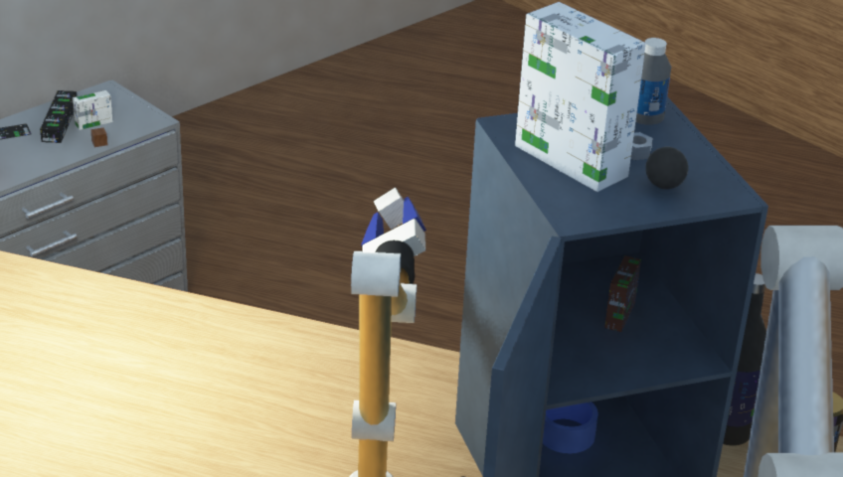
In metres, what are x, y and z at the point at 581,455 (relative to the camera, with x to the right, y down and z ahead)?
(0.252, 0.343, 2.523)

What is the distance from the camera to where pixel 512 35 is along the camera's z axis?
215.27 inches

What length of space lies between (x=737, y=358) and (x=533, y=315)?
17.96 inches

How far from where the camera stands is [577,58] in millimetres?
2065

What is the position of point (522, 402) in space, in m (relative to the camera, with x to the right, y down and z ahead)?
(0.125, 0.205, 1.985)

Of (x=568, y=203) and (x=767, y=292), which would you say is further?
(x=767, y=292)

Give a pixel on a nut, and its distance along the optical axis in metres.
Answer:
(641, 146), 2.192 metres

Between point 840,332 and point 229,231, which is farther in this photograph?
point 229,231

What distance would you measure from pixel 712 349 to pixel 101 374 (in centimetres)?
101.6

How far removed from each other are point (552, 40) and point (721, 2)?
3.033m

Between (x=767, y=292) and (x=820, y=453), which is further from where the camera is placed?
(x=767, y=292)

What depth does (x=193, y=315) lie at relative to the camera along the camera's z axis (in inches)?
110.34

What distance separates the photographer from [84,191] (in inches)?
144.81

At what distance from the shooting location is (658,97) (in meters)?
2.264

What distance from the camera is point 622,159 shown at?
6.999 feet

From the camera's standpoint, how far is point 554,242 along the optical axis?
201.9 cm

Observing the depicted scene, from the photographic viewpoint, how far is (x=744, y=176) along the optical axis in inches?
186.79

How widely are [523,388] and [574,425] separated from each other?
0.638 metres
